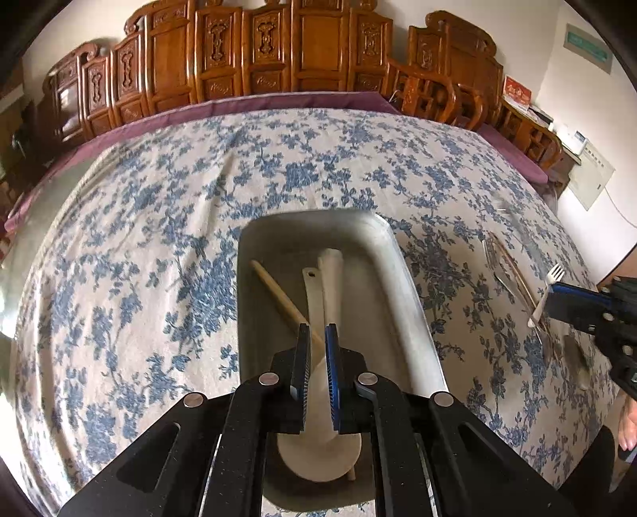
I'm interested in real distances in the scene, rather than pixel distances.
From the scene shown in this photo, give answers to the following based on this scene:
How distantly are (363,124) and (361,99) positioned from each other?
2.020 ft

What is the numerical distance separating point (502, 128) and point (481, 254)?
1470mm

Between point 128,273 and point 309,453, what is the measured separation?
0.25m

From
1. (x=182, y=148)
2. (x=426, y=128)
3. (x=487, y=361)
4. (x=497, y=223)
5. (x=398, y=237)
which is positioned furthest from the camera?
(x=426, y=128)

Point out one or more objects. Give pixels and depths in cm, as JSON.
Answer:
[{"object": "grey metal tray", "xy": [402, 278], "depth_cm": 17.7}]

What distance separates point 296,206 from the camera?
0.920ft

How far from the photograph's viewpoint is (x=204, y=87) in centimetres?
80.6

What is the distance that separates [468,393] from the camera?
0.557ft

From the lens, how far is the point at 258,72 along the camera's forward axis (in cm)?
81.3

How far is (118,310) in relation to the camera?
188 millimetres

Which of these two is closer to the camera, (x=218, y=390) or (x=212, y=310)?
(x=218, y=390)

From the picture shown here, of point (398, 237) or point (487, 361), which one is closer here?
point (487, 361)

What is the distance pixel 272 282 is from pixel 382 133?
1.328ft

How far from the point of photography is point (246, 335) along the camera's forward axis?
0.15m

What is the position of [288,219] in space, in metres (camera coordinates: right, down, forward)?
(-0.025, -0.043, 0.200)

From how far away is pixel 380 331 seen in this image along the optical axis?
0.20 metres

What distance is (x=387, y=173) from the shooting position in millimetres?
338

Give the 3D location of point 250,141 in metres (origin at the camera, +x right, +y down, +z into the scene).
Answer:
(-0.118, -0.225, 0.372)
